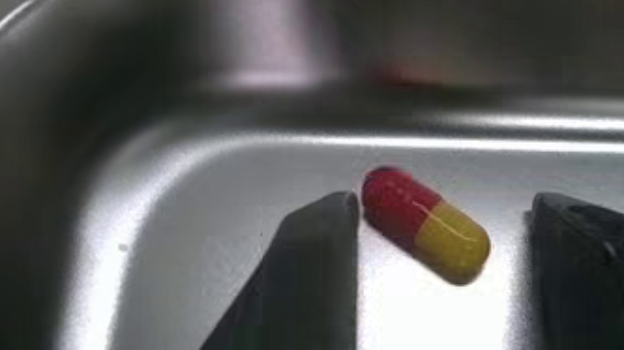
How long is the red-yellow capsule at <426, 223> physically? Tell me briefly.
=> Roughly 2.0 cm.
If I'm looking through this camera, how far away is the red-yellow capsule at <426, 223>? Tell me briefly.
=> 9.7 cm or so.
